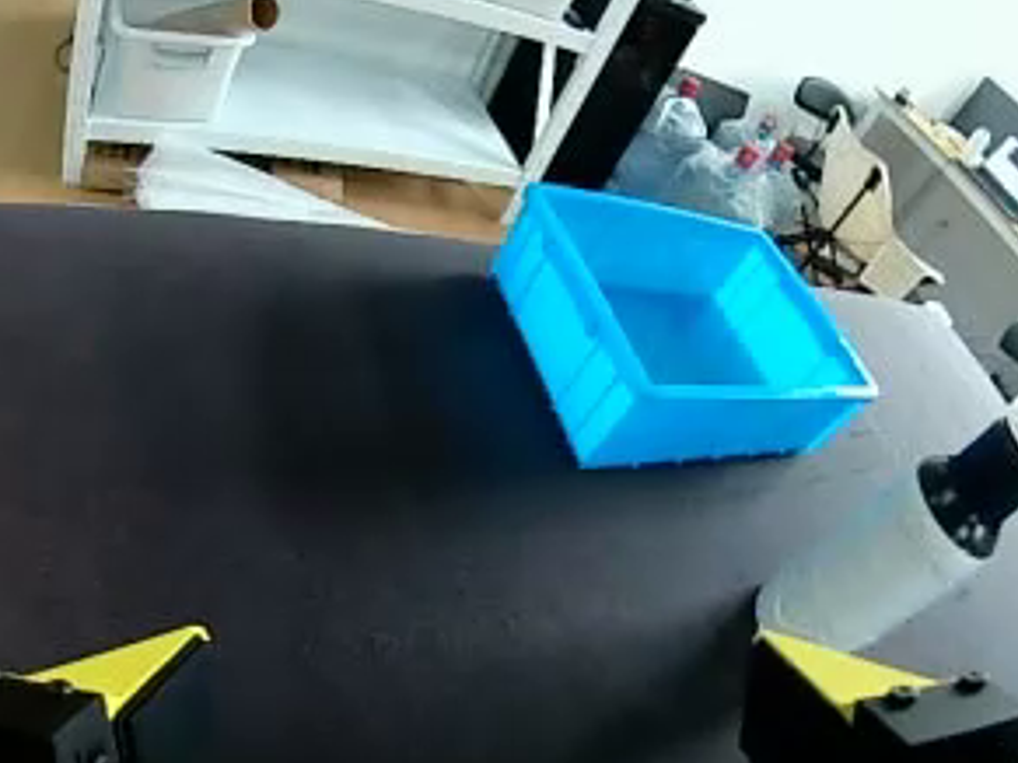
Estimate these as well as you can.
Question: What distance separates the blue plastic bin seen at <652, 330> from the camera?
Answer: 517 millimetres.

